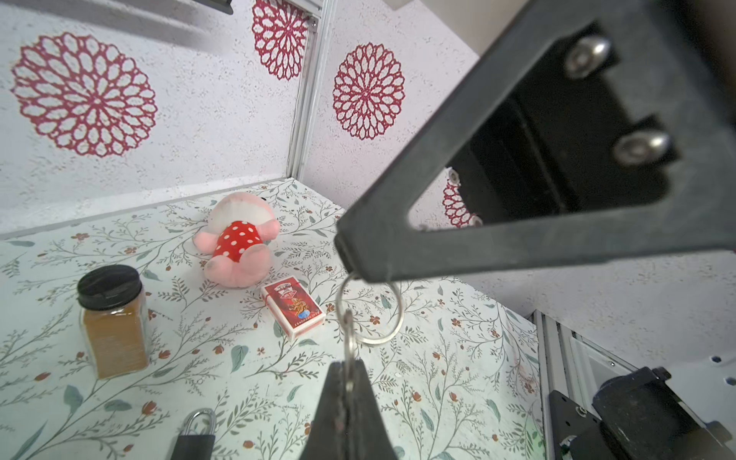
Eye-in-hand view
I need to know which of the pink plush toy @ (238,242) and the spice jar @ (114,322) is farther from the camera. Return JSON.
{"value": "pink plush toy"}
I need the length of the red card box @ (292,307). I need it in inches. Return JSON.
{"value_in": 3.5}
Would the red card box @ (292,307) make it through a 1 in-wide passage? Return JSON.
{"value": false}
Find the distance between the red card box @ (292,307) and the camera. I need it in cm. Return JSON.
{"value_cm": 37.3}
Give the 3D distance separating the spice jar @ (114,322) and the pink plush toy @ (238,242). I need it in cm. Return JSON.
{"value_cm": 17.5}
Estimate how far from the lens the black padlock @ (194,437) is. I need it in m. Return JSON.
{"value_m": 0.234}
